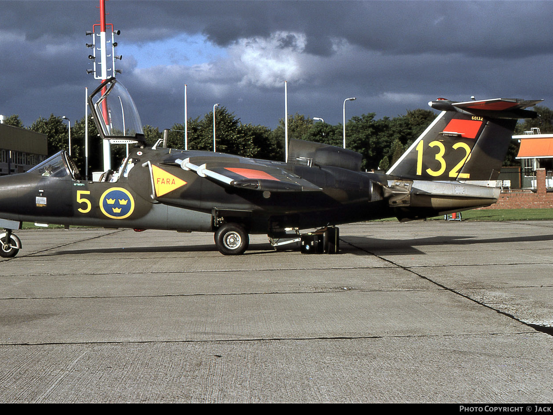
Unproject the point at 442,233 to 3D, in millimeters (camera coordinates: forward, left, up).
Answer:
(18534, -5580, -879)

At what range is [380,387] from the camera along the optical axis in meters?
4.11

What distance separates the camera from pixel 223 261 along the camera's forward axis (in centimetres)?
1185

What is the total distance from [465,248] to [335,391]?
35.2 feet

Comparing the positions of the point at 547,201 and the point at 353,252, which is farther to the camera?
the point at 547,201

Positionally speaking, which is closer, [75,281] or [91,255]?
[75,281]

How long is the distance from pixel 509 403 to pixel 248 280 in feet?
19.2

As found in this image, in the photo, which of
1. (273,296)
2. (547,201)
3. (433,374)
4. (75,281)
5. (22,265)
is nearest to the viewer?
(433,374)

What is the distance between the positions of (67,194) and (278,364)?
9.40 meters

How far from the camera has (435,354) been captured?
4.92 meters

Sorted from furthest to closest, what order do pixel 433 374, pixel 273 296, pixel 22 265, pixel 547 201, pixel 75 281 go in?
pixel 547 201 → pixel 22 265 → pixel 75 281 → pixel 273 296 → pixel 433 374

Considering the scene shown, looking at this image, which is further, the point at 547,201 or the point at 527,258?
the point at 547,201

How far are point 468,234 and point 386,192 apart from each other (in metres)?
6.02

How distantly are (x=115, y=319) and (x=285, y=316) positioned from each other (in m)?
2.01

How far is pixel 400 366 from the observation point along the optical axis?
4.61m

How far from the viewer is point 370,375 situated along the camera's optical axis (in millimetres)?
4386

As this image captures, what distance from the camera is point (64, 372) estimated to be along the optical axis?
448 cm

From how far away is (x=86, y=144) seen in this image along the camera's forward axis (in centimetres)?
4563

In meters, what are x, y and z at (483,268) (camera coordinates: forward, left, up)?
(10.42, -3.91, -1.15)

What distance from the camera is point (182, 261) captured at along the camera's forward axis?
1198 cm

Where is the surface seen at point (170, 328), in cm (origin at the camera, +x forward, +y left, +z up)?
(597, 117, -133)

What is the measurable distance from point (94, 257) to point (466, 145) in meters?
9.61

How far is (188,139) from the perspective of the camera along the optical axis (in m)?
51.4
